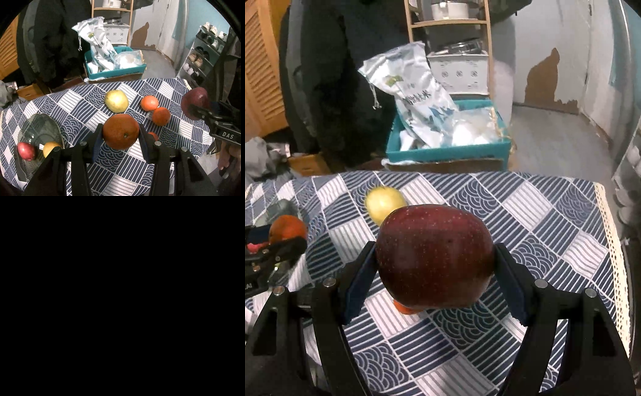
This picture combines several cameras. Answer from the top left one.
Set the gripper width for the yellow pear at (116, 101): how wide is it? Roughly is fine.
approx. 3 inches

